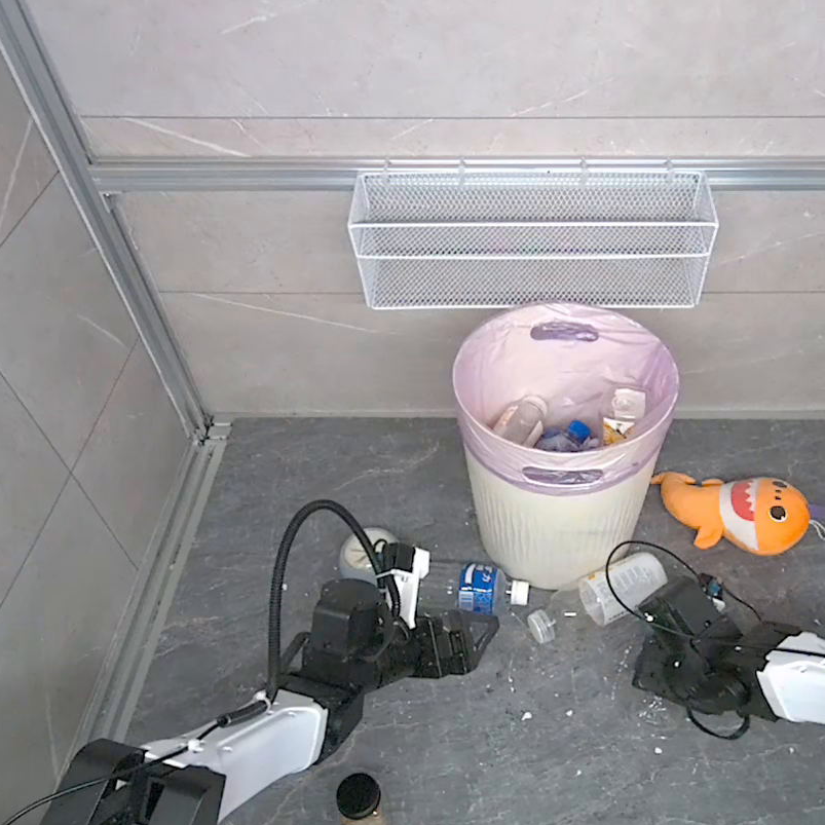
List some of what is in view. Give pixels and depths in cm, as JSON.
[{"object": "brown jar black lid", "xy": [359, 799], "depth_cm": 75.8}]
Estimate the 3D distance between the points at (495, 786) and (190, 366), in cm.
79.6
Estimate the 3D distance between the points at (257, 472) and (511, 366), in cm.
45.6
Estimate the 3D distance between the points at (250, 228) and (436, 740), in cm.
70.9
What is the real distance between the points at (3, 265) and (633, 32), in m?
0.718
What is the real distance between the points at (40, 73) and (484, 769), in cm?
92.4
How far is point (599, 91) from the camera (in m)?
0.867
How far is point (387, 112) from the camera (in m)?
0.887
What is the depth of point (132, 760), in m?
0.472
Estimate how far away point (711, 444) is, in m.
1.199
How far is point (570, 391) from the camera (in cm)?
103.5
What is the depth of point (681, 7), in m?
0.801
